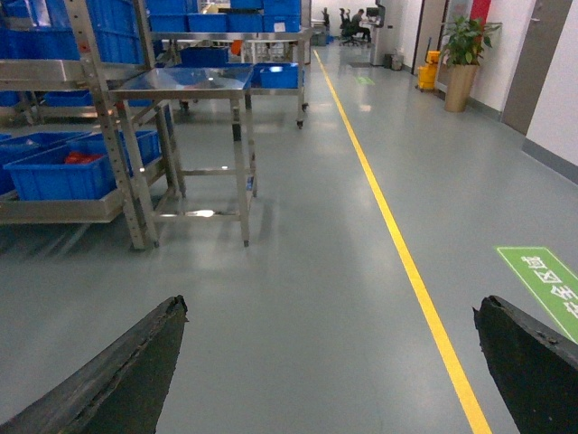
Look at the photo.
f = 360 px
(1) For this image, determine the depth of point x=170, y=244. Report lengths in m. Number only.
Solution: 1.92
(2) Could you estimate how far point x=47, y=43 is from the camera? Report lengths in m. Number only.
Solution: 1.67
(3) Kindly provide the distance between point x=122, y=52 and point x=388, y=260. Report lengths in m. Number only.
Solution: 1.69
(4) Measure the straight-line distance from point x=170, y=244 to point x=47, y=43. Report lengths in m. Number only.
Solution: 1.08
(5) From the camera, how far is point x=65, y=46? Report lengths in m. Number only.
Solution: 1.67
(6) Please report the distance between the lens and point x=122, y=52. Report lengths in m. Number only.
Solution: 1.81
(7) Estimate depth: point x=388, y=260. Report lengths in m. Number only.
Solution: 1.79
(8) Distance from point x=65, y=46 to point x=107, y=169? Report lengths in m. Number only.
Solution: 0.61
